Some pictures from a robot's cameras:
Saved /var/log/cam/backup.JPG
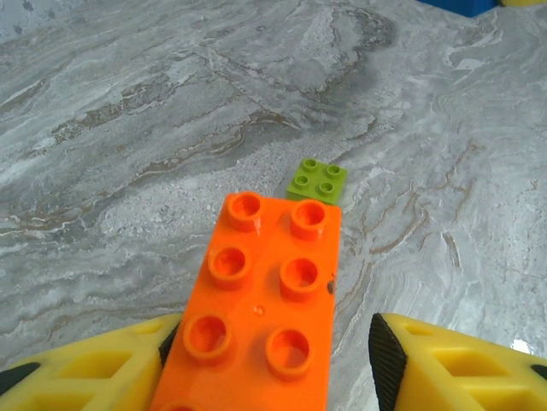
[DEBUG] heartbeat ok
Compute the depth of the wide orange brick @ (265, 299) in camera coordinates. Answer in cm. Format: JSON {"estimate_cm": 7.1}
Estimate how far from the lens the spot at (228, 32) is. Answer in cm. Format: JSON {"estimate_cm": 39.5}
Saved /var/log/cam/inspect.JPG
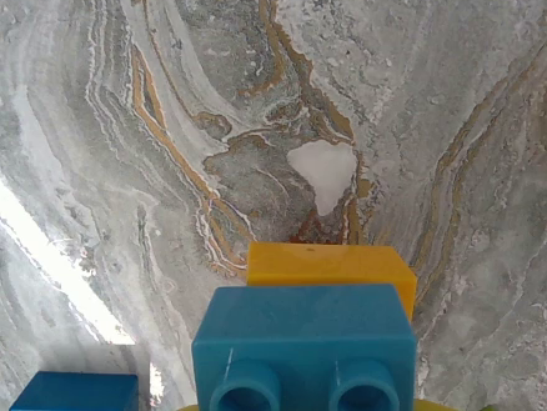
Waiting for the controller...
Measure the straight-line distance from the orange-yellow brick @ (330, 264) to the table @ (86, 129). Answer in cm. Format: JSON {"estimate_cm": 7.9}
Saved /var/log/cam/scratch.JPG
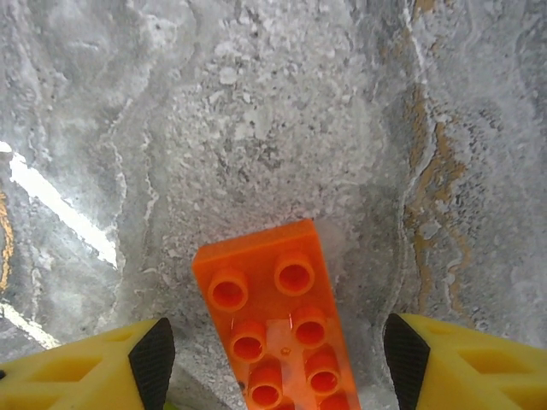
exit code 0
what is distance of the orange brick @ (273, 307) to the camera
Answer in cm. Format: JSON {"estimate_cm": 8.4}
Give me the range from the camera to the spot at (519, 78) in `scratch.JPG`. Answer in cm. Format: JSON {"estimate_cm": 7.8}
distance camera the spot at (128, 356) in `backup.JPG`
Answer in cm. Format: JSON {"estimate_cm": 6.7}
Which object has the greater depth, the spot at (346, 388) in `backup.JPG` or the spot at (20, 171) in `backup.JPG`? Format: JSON {"estimate": "spot at (20, 171) in `backup.JPG`"}
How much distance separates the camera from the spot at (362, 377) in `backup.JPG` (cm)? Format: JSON {"estimate_cm": 15.8}
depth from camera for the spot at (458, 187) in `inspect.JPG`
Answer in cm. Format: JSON {"estimate_cm": 14.4}
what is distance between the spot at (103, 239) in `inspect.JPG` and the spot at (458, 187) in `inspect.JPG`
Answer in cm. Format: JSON {"estimate_cm": 10.6}
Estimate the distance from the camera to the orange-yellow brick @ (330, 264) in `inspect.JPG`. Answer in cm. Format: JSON {"estimate_cm": 10.1}
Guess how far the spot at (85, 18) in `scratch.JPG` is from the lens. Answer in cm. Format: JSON {"estimate_cm": 7.2}
